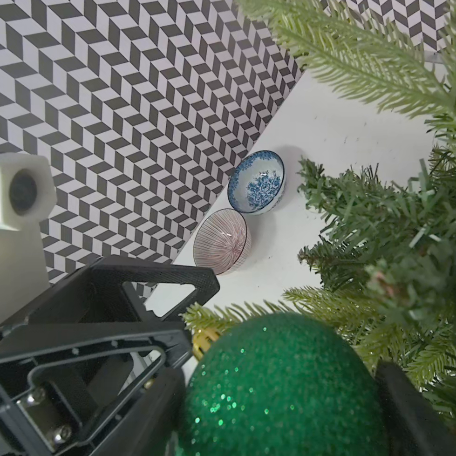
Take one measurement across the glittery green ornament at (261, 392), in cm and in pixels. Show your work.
Actual span ≈ 4.6 cm
Edges: (186, 392), (377, 392)
Apparent span = 377 - 186 = 191 px
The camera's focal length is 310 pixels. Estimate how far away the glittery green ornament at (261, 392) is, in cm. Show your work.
Distance = focal length × actual span / apparent span = 310 × 4.6 / 191 = 7.5 cm
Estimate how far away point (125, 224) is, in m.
0.65
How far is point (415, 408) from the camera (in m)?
0.07
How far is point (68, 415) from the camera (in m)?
0.14
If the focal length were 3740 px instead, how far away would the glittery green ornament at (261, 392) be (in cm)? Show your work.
Distance = focal length × actual span / apparent span = 3740 × 4.6 / 191 = 90.1 cm
